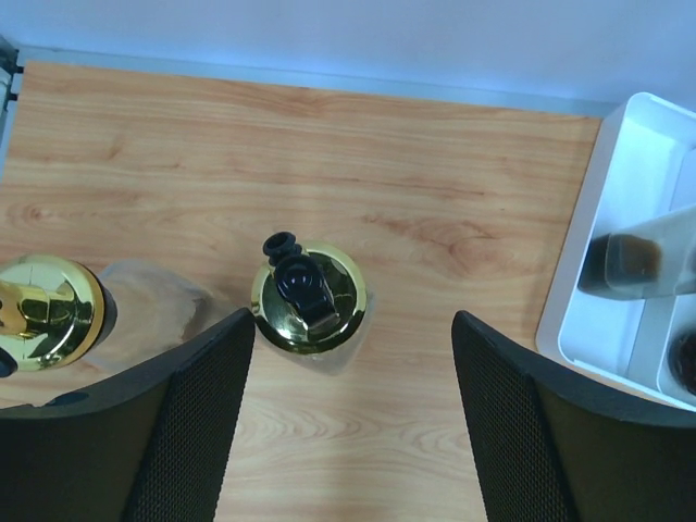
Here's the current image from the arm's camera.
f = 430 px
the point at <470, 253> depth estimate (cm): 40.7
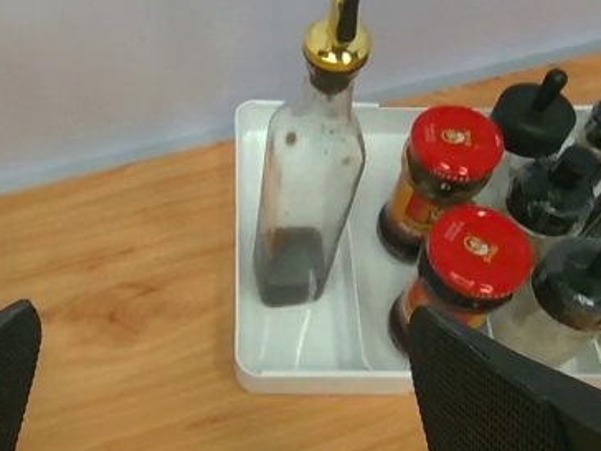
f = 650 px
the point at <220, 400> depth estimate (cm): 49.3
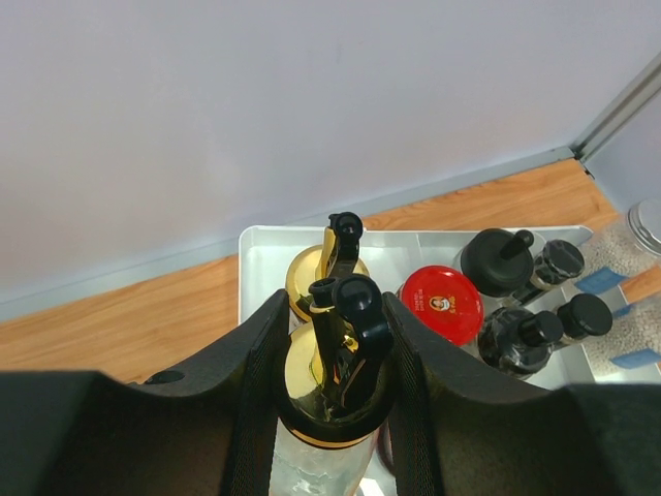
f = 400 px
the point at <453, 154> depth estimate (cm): 51.7
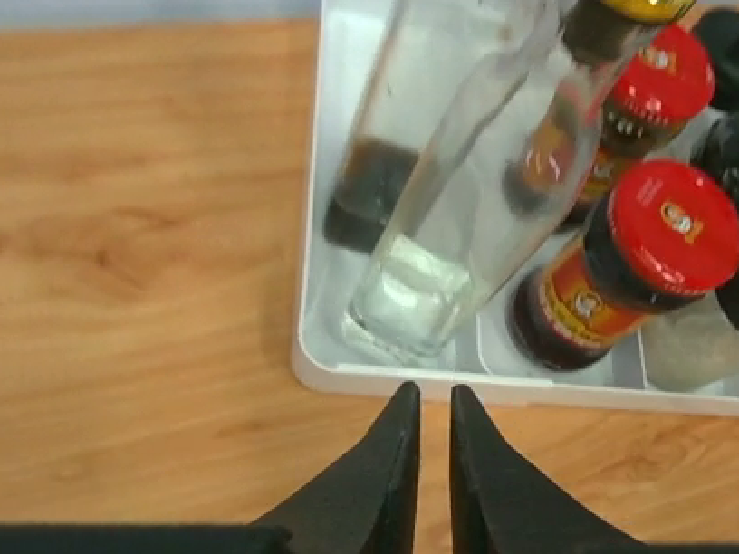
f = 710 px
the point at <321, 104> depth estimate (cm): 45.5
